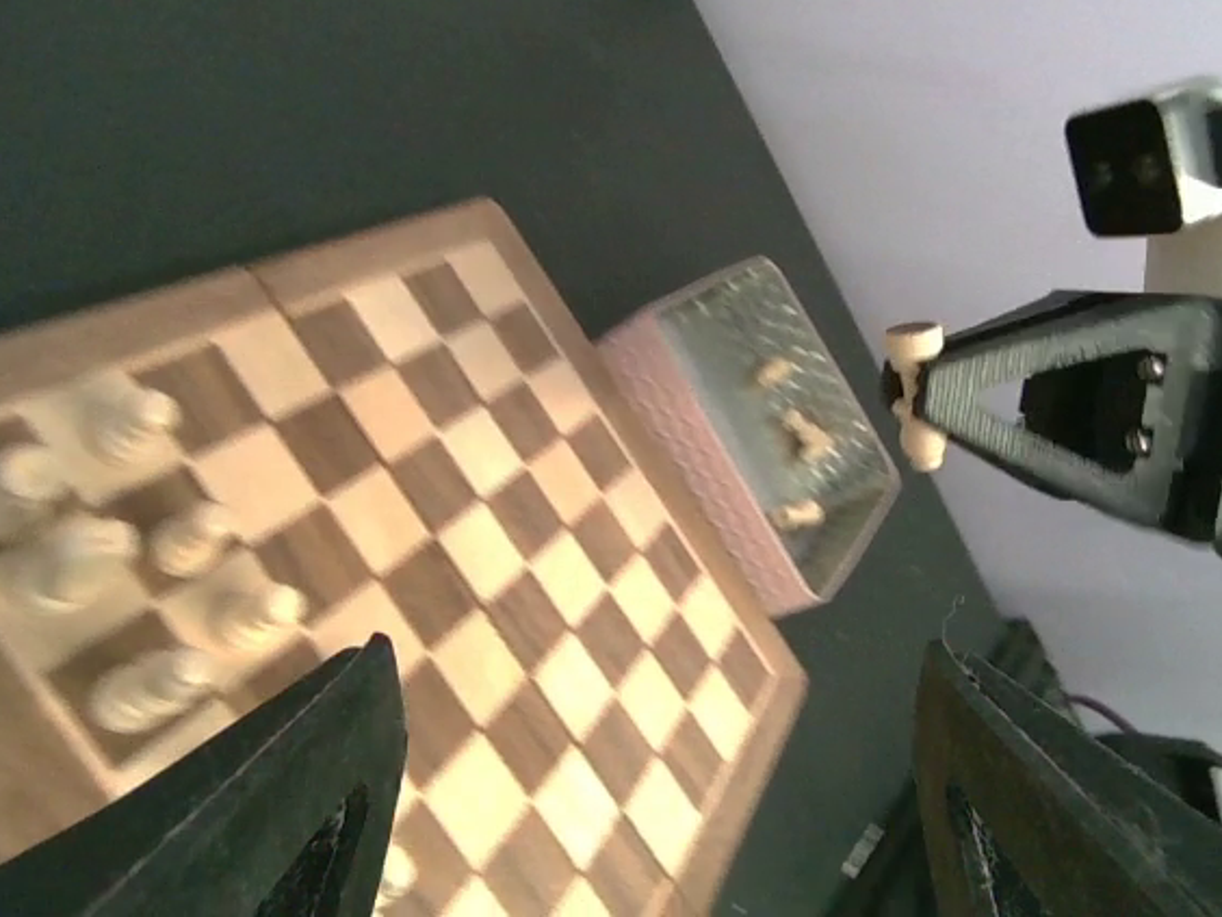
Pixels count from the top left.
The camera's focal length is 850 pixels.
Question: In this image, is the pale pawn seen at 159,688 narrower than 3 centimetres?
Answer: yep

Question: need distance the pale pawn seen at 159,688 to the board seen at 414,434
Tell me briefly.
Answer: I get 12.6 centimetres.

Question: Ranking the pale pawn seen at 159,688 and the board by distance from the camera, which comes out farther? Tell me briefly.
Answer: It's the board.

